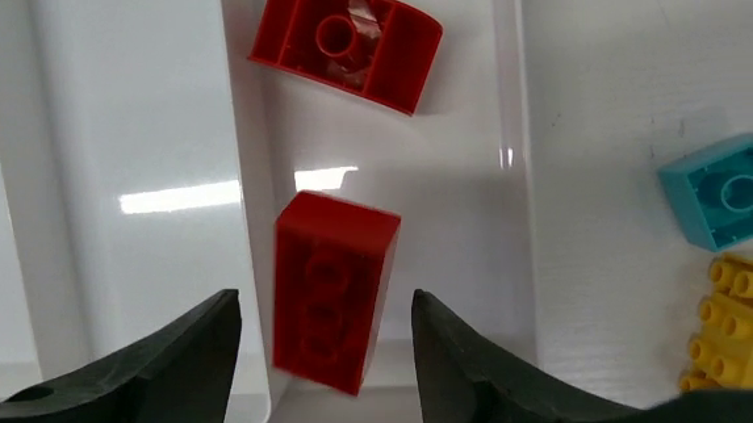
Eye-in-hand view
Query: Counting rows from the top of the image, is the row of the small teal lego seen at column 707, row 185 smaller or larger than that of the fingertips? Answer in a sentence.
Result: The row number is smaller for the small teal lego seen at column 707, row 185.
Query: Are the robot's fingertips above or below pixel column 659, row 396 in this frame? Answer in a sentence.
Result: The robot's fingertips appear above pixel column 659, row 396 in the frame.
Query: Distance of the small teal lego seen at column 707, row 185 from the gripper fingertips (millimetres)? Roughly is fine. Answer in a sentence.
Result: The gap is 142 millimetres.
